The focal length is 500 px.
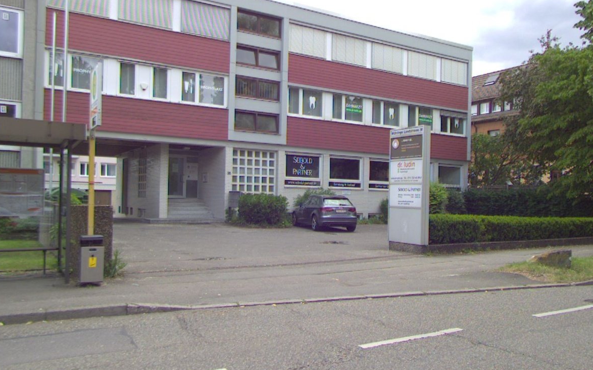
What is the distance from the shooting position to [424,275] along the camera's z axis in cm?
997

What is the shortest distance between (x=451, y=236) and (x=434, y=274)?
390cm

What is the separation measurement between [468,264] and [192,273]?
6.02 m

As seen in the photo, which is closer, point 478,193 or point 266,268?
point 266,268

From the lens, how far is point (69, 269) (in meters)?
8.45

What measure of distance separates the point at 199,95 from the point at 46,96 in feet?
21.1

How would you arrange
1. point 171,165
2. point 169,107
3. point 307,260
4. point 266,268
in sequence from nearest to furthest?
1. point 266,268
2. point 307,260
3. point 169,107
4. point 171,165

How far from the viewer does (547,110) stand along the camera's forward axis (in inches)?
952

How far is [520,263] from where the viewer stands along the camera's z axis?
34.6 feet

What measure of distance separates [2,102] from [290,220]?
1288 cm

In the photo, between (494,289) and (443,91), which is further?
(443,91)

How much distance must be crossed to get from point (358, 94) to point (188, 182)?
10.2m

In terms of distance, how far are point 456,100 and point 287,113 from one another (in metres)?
12.2

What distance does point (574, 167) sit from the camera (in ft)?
74.4

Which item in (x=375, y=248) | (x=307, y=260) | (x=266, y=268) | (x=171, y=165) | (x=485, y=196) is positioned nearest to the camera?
(x=266, y=268)

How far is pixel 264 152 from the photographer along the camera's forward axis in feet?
79.8

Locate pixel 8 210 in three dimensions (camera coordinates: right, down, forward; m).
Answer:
(-5.09, 0.43, 8.70)

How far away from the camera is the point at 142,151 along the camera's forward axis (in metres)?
25.2

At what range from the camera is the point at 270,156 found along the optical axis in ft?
81.1

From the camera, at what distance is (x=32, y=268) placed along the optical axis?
944cm

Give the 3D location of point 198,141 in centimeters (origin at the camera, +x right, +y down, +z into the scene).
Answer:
(-443, -188, 2239)

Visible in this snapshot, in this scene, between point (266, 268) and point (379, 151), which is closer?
point (266, 268)

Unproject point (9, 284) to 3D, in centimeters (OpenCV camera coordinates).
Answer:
(-467, 156, 802)
